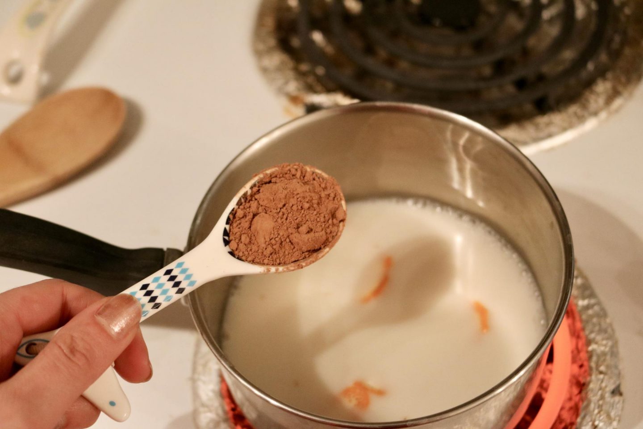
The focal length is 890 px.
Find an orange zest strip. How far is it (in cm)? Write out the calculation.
Position in the image: (381, 281)
Edges: (365, 303), (392, 258)
Size in pixels = sqrt((392 - 365)^2 + (303 - 258)^2) = 52 px
Real size ≈ 2.2 cm
Distance = focal length * real size / size in pixels = 890 * 2.2 / 52 = 37.7 cm
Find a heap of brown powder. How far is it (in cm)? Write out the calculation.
Position in the image: (287, 216)
Edges: (231, 249), (339, 187)
Size in pixels = sqrt((339 - 231)^2 + (249 - 187)^2) = 125 px
Real size ≈ 4.3 cm
Distance = focal length * real size / size in pixels = 890 * 4.3 / 125 = 30.6 cm
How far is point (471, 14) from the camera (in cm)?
41.2
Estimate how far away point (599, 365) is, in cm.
32.5
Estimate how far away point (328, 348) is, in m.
0.351
